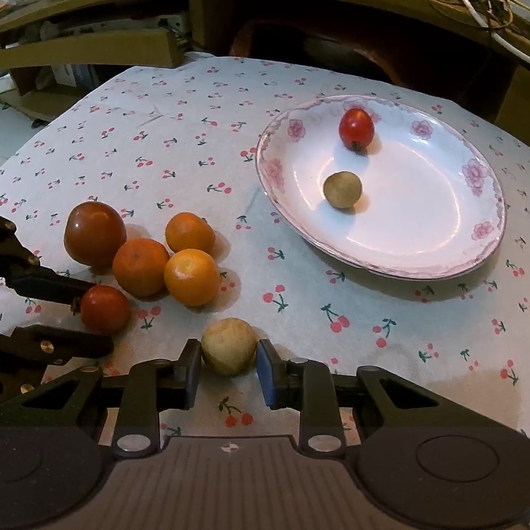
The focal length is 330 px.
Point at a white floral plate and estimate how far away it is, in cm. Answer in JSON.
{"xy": [426, 205], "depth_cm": 19.8}
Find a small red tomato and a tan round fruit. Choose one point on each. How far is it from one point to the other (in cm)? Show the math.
Small red tomato: pixel (104, 308), depth ≈ 16.7 cm
Tan round fruit: pixel (229, 346), depth ≈ 14.2 cm
Offset across the image ≈ 7.0 cm
Depth offset = 16.7 - 14.2 = 2.5 cm
Total distance = sqrt(offset across the image^2 + depth offset^2) = sqrt(7.0^2 + 2.5^2) = 7.4 cm
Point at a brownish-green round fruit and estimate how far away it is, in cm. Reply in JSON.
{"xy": [342, 190], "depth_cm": 19.1}
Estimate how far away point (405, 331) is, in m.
0.162
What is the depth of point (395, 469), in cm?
4.2
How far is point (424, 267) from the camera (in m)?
0.161
